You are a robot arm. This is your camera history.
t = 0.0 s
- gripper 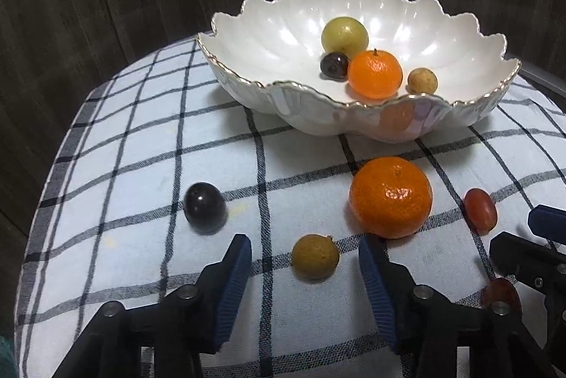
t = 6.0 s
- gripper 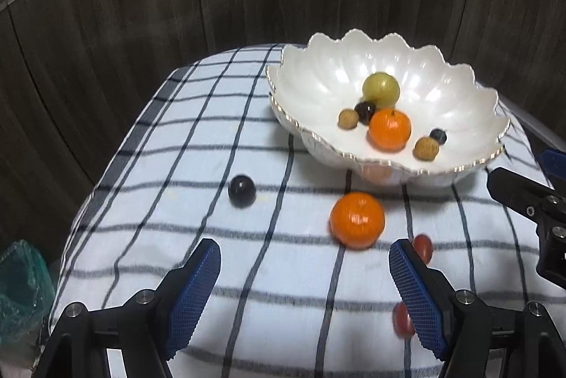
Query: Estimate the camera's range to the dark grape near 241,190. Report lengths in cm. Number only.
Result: 23.2
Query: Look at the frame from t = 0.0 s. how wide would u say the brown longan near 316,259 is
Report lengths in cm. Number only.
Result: 2.3
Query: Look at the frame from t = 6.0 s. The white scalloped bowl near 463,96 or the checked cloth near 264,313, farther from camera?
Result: white scalloped bowl
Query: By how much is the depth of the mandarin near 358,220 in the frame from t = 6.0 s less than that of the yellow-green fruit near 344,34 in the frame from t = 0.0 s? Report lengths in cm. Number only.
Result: 3.3
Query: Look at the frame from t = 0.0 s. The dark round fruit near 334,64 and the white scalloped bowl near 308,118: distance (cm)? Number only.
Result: 11.0
